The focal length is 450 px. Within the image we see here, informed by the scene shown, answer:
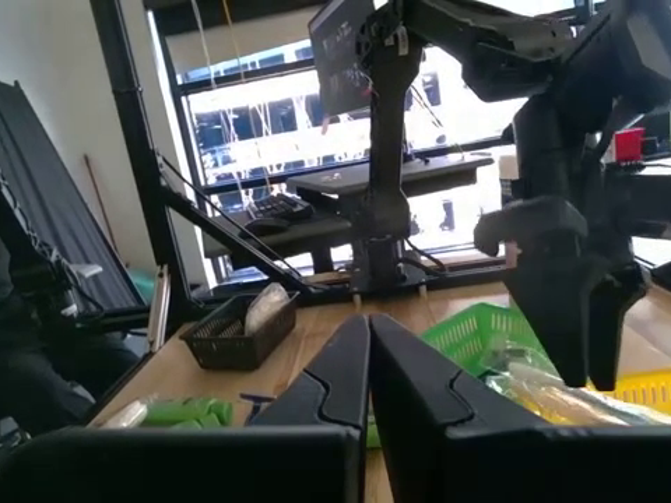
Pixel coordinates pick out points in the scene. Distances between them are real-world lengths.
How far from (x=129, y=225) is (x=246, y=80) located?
4.670 ft

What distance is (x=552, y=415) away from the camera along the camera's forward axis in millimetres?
317

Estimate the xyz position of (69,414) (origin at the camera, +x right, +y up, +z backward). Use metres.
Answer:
(-0.799, -0.488, -1.340)

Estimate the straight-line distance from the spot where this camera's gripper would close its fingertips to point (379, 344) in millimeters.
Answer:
22

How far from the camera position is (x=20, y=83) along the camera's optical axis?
283.5cm

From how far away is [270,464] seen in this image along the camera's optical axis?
0.03 metres

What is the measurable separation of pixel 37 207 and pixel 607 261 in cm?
293.2

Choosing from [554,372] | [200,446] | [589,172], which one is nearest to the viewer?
[200,446]

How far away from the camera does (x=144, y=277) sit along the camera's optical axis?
11.456ft

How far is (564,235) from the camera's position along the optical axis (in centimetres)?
24.9

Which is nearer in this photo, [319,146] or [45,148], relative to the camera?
[45,148]

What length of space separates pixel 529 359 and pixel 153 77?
351.7 cm

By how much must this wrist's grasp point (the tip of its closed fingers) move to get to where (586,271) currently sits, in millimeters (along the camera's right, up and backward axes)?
(132, 7, -147)

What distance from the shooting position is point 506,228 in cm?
25.8

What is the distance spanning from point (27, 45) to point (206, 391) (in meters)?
3.50

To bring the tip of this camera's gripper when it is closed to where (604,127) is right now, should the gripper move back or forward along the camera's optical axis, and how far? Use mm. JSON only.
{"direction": "forward", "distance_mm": 179}

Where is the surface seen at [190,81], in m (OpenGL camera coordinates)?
(-1.113, 1.307, -3.467)

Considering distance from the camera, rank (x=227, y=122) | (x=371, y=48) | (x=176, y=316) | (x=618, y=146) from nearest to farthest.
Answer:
(x=371, y=48) < (x=176, y=316) < (x=618, y=146) < (x=227, y=122)

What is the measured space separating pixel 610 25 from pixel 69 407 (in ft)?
5.14

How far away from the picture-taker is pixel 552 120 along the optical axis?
0.31 metres

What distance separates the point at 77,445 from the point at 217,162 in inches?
148.05

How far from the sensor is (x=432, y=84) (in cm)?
342.4

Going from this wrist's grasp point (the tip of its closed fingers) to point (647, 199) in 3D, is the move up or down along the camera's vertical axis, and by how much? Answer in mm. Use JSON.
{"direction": "up", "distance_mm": 51}

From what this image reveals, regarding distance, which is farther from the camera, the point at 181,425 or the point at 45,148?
the point at 45,148

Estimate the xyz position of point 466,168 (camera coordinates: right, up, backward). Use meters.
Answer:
(0.344, 0.219, -1.200)

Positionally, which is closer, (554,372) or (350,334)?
(350,334)

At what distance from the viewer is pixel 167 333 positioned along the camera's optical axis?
73.7cm
